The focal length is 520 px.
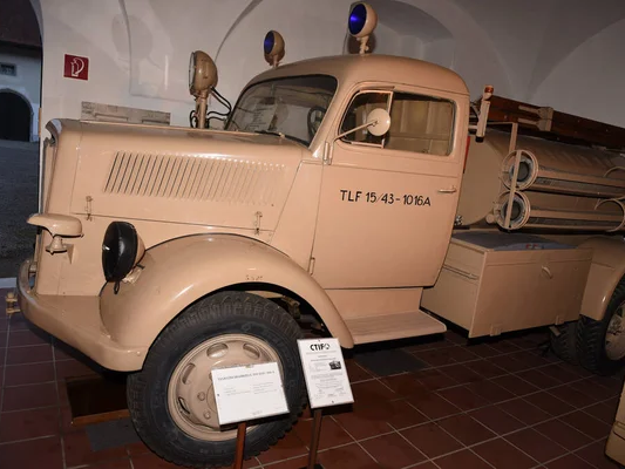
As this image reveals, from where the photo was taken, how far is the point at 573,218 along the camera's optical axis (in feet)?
13.0

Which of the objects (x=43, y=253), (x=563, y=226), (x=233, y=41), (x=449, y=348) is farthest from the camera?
(x=233, y=41)

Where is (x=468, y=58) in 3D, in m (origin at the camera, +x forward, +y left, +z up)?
(6.83, -2.06, 2.33)

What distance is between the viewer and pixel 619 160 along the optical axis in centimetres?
480

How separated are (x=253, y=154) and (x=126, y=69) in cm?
312

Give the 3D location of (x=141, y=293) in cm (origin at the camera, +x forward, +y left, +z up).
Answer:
(240, 79, -27)

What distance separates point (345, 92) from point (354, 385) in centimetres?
206

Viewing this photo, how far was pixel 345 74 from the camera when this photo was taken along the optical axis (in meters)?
2.99

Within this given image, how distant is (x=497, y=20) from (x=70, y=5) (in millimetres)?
4941

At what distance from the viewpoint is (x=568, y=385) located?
424 centimetres

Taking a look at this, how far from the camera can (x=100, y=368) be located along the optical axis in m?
3.60

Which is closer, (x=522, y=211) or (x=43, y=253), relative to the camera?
(x=43, y=253)

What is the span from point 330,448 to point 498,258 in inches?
65.2

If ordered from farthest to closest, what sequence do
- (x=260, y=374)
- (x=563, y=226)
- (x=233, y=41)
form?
(x=233, y=41)
(x=563, y=226)
(x=260, y=374)

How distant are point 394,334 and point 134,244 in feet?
5.34

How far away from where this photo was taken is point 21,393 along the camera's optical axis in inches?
126

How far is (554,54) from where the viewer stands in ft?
22.3

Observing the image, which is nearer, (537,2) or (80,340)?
(80,340)

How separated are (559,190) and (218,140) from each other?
2538mm

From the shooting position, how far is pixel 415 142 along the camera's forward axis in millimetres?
3375

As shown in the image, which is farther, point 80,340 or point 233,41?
point 233,41

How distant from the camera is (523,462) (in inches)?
120

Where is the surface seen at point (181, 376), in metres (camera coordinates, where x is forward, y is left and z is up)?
(2.53, 0.64, -0.69)
